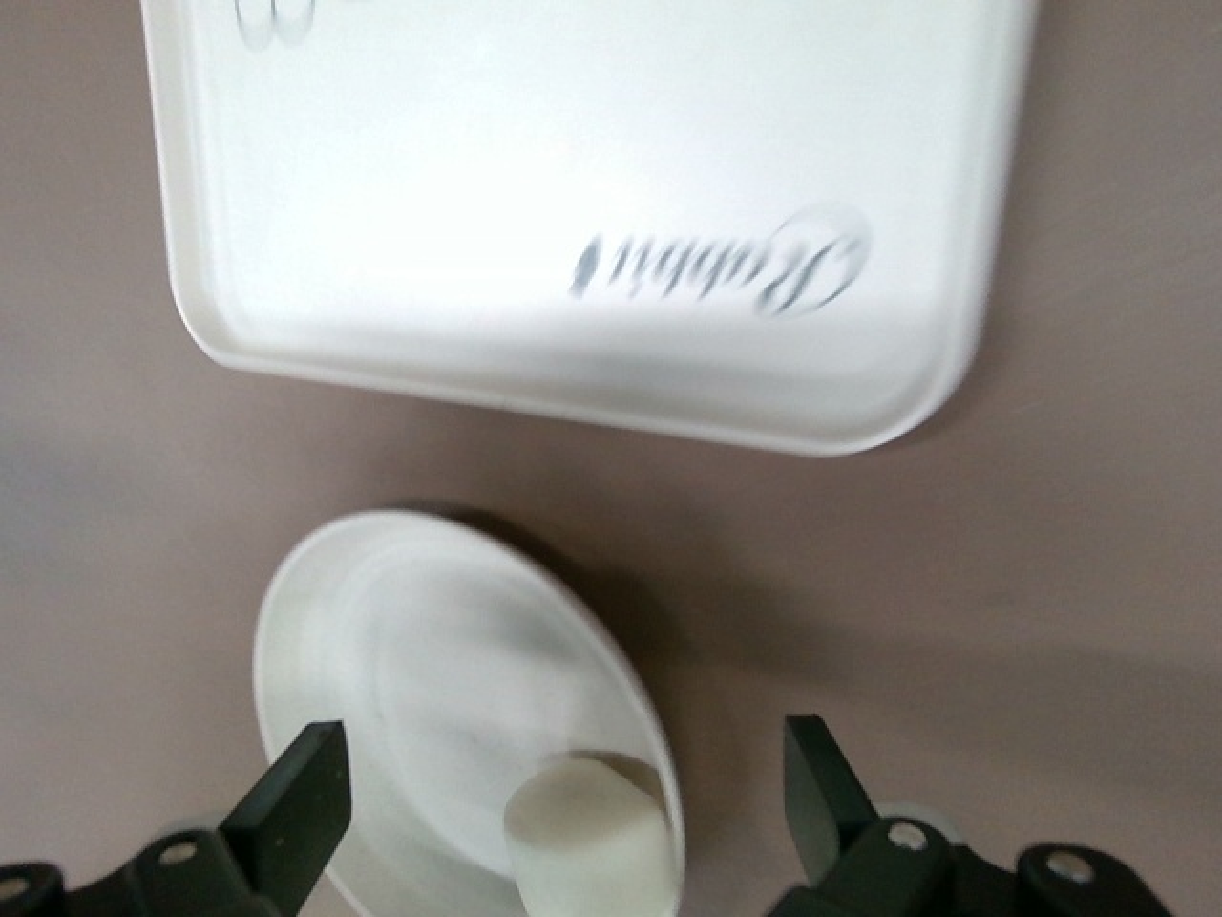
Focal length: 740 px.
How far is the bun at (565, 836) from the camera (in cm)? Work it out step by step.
Physical size ≈ 5.3 cm
Opposite edges: (506, 836), (667, 836)
Apparent size = 667 − 506 = 161 px
Distance from the camera = focal length × physical size ÷ apparent size = 740 × 5.3 ÷ 161 = 24.4 cm
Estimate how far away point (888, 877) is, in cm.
9.5
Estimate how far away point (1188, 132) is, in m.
0.156
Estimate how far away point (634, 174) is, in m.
0.209
